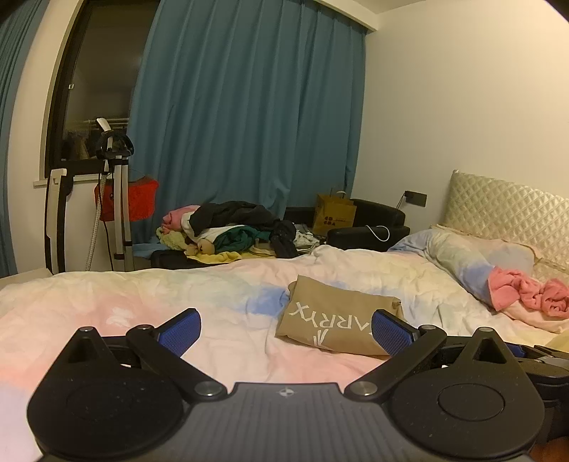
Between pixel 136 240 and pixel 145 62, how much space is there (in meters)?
1.178

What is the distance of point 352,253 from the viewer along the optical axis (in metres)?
1.056

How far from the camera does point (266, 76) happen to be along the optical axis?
5.533 ft

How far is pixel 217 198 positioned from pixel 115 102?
1.132 meters

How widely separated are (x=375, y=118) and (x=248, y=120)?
1121 mm

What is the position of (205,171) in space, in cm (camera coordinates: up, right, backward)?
(51.7, -56.5, -172.1)

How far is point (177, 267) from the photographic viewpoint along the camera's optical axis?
1.275 meters

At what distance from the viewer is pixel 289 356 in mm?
507

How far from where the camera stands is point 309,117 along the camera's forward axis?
6.499ft

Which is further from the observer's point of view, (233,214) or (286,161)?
(286,161)

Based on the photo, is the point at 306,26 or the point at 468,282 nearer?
the point at 468,282

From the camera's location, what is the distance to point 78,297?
51.7 cm

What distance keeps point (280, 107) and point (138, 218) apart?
4.277 ft

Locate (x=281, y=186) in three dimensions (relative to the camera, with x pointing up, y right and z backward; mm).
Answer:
(456, -39, -2001)

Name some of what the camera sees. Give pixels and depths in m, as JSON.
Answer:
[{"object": "paper bag", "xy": [334, 216], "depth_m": 2.025}, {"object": "pastel bed cover", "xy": [142, 305], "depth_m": 0.577}, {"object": "tan garment", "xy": [331, 320], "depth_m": 0.568}, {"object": "stand", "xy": [118, 207], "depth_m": 1.049}]

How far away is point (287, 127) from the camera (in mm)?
1895

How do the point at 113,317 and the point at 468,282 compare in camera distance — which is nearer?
the point at 113,317

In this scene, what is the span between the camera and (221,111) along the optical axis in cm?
164.2
